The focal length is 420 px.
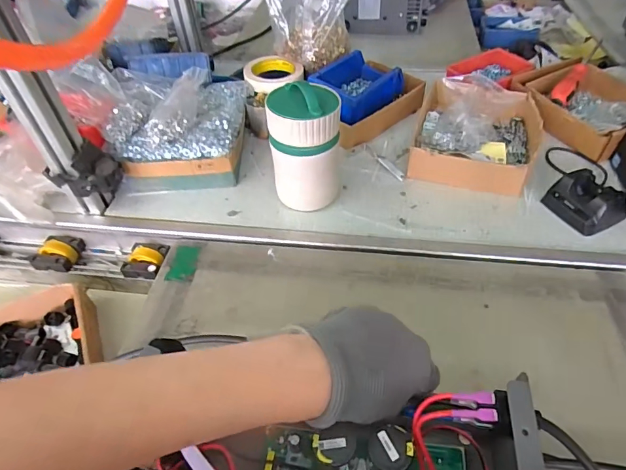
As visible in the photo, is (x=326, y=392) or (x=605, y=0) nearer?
(x=326, y=392)

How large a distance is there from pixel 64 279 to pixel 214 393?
0.51 m

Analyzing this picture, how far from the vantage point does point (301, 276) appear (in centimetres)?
53.3

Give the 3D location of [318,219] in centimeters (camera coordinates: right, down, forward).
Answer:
(0.9, -2.2, 59.6)

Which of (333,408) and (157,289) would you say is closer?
(333,408)

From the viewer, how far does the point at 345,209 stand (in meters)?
0.61

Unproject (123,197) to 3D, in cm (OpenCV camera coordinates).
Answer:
(-29.4, -5.9, 65.6)

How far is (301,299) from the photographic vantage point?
508 millimetres

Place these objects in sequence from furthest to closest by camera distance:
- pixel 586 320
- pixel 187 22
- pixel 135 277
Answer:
pixel 187 22 > pixel 135 277 > pixel 586 320

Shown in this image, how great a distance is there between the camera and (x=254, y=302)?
514mm

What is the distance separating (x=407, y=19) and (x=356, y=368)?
1.04 m

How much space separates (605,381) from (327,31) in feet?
2.20

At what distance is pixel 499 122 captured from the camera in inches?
28.45

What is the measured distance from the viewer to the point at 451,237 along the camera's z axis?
1.860 ft

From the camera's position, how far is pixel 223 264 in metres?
0.55

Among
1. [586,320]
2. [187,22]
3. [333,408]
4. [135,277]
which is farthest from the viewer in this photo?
[187,22]

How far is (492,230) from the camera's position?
574mm

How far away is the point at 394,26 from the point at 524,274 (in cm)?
80.9

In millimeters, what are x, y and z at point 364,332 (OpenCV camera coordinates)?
(35, 65, 275)

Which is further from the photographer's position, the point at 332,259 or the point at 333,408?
the point at 332,259

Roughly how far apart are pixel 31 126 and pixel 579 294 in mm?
691

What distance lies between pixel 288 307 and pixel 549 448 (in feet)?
0.97

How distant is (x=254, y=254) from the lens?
562mm
